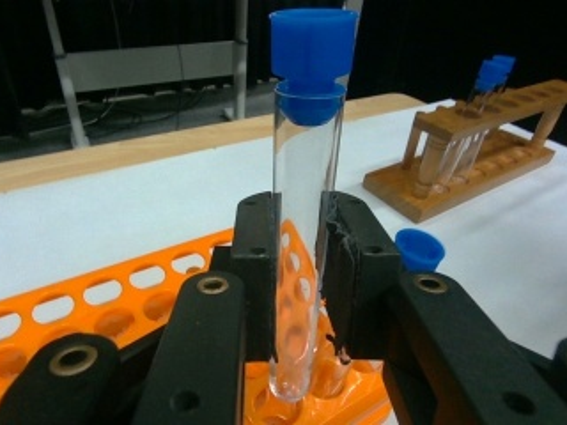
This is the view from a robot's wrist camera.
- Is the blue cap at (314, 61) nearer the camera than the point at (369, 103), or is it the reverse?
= blue cap at (314, 61)
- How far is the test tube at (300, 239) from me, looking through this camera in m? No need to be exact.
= 0.08
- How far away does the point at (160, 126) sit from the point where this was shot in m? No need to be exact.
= 1.83
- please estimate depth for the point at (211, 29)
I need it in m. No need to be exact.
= 2.02
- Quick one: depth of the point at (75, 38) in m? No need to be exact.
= 1.61
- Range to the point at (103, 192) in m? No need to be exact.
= 0.33
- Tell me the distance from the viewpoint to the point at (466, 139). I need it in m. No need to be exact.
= 0.33
